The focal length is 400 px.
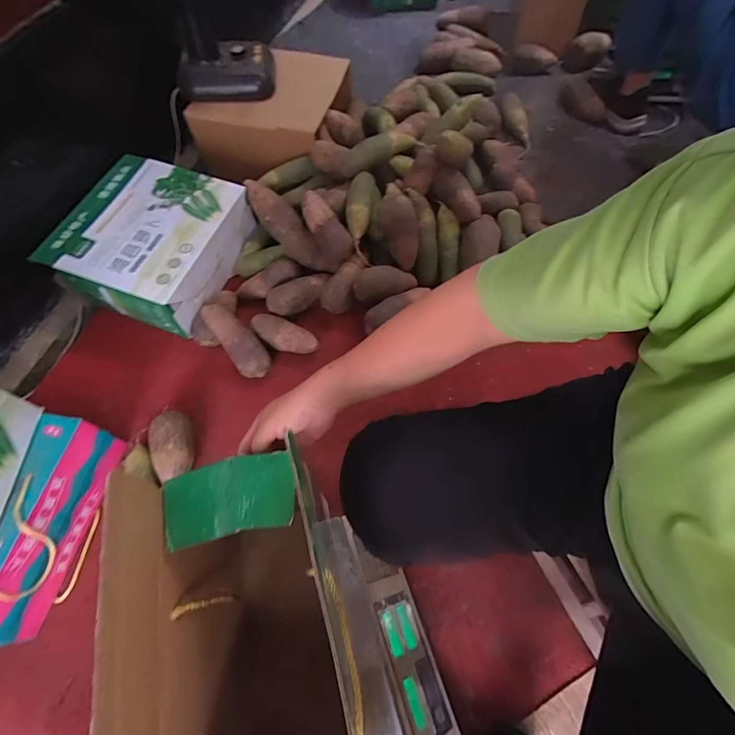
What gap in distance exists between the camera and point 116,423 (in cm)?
84.5

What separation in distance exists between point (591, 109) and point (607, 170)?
0.243 meters

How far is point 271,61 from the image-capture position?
1.078 m

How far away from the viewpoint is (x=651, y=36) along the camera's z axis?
3.605 ft

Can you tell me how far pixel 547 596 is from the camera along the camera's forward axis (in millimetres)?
653

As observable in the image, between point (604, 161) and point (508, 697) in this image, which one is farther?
point (604, 161)

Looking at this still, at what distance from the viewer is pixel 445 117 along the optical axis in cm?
101.3

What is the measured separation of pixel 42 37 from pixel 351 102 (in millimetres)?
804

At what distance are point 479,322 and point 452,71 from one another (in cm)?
133.7

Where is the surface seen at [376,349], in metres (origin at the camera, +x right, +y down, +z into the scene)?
(0.009, -0.018, 0.393)

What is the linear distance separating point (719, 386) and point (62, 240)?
110.9cm

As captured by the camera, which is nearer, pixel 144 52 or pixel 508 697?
pixel 508 697

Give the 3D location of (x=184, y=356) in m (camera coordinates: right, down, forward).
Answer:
(-0.405, -0.025, 0.879)

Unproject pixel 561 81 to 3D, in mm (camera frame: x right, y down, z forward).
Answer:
(630, -925, 1287)

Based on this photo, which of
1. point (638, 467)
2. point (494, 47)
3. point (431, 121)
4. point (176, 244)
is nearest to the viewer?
point (638, 467)

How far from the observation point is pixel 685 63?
3.796ft

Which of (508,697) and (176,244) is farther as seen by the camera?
(176,244)

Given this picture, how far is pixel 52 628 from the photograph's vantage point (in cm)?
67.1

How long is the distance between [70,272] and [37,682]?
0.729 metres

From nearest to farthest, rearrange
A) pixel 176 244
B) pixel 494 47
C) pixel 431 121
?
pixel 176 244 < pixel 431 121 < pixel 494 47

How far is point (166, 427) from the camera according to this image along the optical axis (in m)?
0.733

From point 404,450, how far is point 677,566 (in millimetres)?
211

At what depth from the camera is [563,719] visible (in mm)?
574
